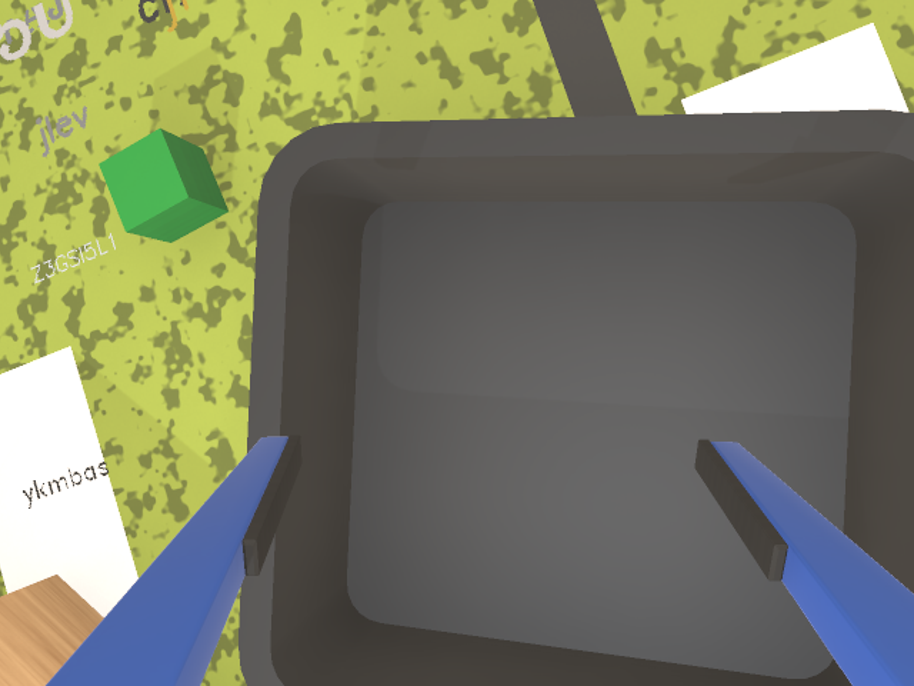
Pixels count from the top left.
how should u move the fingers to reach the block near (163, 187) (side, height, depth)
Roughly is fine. Left: 0.09 m, up: 0.03 m, forward: 0.09 m
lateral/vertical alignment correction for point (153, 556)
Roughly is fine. Left: 0.10 m, down: 0.08 m
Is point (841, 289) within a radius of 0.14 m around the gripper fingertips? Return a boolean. True
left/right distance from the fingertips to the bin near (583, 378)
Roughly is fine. Right: 0.03 m
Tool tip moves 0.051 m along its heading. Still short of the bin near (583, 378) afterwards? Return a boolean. True
